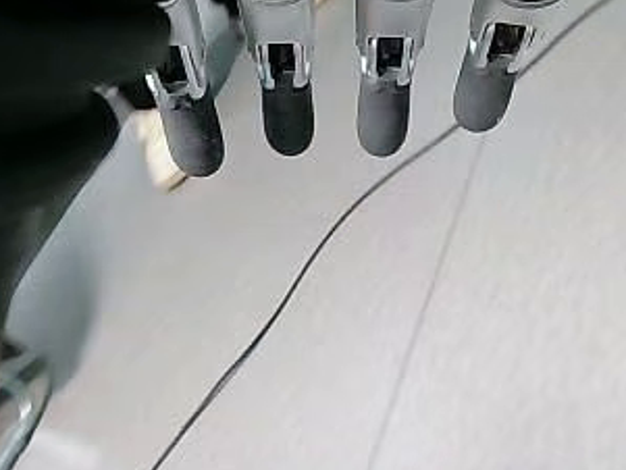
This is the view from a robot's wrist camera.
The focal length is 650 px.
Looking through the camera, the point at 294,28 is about 5.9 inches away.
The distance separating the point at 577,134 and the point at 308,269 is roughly 13.7 inches.
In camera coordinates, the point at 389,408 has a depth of 26.1 inches.
